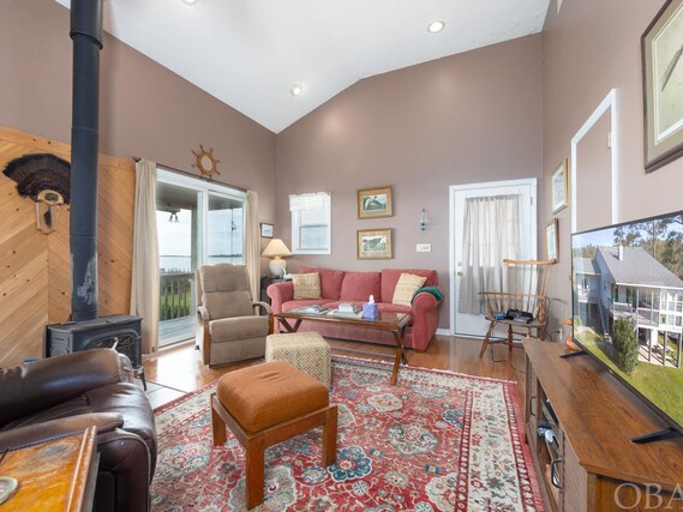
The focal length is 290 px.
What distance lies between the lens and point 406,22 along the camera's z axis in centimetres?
343

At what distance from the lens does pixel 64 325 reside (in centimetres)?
210

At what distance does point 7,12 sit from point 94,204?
5.35 ft

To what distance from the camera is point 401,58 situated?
162 inches

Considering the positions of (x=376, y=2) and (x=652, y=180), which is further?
(x=376, y=2)

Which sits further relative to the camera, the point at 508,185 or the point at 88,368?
the point at 508,185

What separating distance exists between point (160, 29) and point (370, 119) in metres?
2.81

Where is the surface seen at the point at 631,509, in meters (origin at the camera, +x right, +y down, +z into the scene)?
(0.72, 0.63, 0.74)

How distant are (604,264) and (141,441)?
1842mm

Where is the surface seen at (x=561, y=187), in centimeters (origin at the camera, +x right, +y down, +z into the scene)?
(212, -66, 286)

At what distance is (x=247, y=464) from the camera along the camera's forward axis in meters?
1.27

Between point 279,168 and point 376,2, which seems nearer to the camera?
point 376,2

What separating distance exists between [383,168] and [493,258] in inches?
79.8

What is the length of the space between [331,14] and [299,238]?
10.1ft

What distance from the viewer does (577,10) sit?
93.2 inches

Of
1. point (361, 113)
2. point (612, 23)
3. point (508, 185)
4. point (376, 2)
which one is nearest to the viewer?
point (612, 23)

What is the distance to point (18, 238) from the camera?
2.34m

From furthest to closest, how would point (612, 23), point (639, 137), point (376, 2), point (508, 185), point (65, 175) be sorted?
point (508, 185), point (376, 2), point (65, 175), point (612, 23), point (639, 137)

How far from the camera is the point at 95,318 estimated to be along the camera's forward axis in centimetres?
233

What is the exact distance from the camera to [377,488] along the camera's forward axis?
139cm

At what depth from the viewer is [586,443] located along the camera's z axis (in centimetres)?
84

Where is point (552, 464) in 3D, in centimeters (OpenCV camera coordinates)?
(85, 84, 119)

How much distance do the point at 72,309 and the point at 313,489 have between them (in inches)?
89.3
